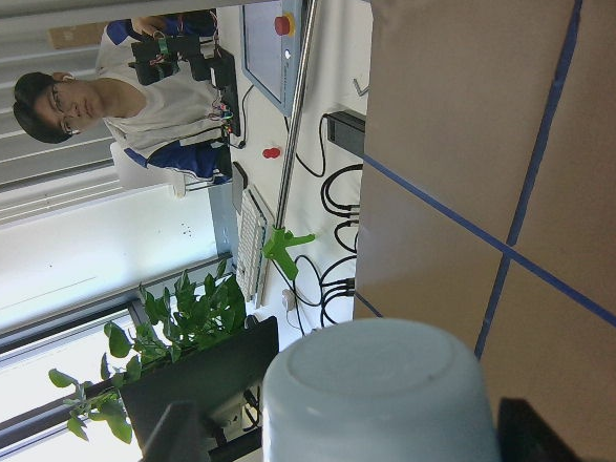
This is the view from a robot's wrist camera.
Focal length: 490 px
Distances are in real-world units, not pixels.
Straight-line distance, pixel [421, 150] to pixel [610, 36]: 22.8 centimetres.
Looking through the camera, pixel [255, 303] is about 146.9 centimetres away.
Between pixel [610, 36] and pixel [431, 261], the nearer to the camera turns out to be pixel [610, 36].
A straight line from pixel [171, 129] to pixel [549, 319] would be 130.8 centimetres long.
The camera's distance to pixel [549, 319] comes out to 46.3 centimetres.
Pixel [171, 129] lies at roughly 152.3 centimetres from the camera.
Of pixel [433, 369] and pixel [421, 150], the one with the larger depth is pixel [421, 150].
